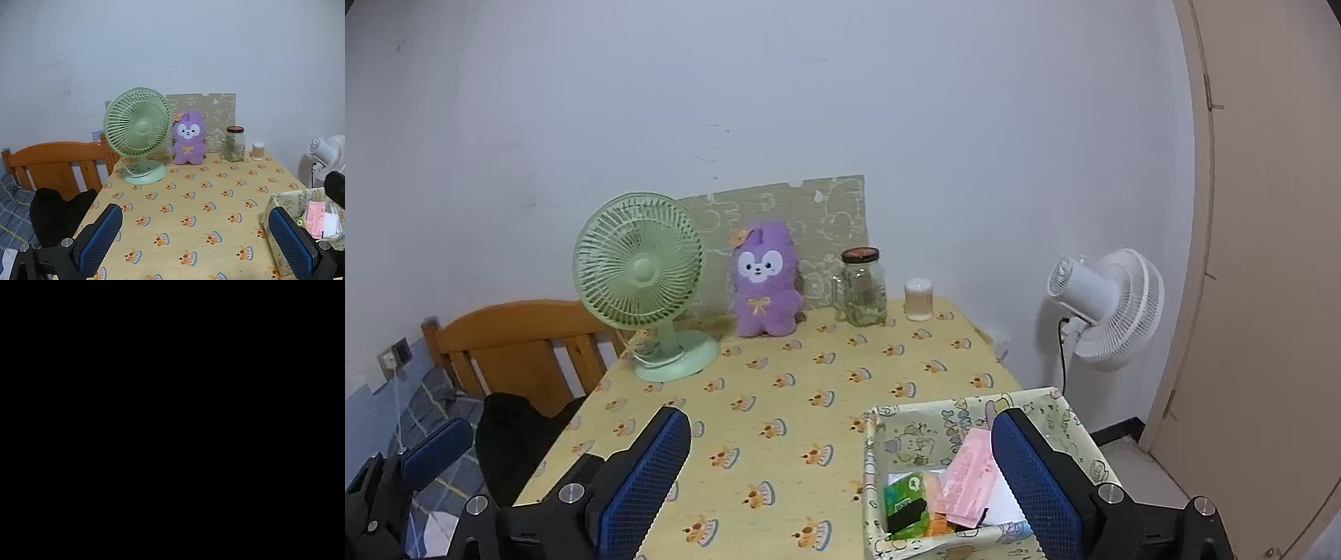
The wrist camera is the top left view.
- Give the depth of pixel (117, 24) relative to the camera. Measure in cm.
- It's roughly 65.7 cm from the lens.
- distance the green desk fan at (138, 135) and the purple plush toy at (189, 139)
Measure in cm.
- approx 25.5 cm
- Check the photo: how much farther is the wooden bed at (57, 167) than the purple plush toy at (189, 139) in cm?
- Estimated 12.6 cm.
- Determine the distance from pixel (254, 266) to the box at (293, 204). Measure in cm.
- That's roughly 16.4 cm.
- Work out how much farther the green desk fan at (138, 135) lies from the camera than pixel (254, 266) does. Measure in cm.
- About 26.4 cm further away.
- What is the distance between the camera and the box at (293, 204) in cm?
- Somewhere near 30.6 cm.
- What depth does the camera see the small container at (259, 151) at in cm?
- I'd estimate 68.6 cm.
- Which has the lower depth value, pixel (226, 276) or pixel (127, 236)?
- Going with pixel (226, 276).
